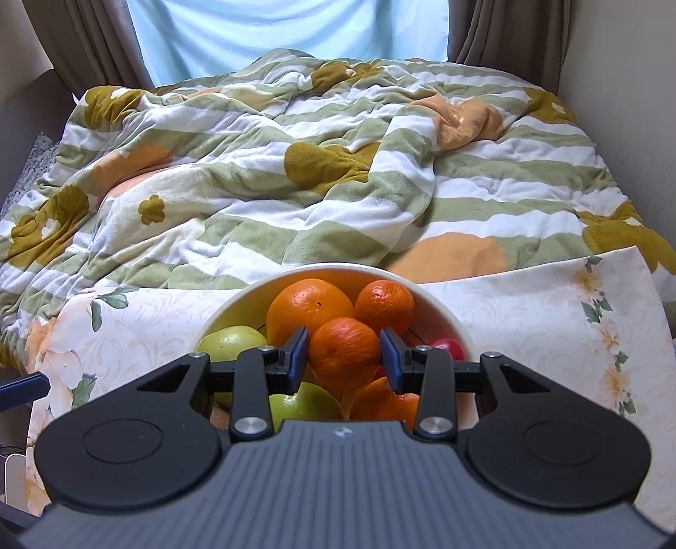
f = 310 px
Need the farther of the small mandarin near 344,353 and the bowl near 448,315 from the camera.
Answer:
the bowl
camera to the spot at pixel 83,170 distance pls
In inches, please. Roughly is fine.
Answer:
24 in
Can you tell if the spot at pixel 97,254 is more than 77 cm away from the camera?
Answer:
no
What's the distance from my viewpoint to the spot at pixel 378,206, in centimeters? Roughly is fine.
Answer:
45 cm
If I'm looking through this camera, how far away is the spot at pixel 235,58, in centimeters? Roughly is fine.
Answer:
109 cm
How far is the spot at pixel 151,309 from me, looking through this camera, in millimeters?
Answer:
255 mm
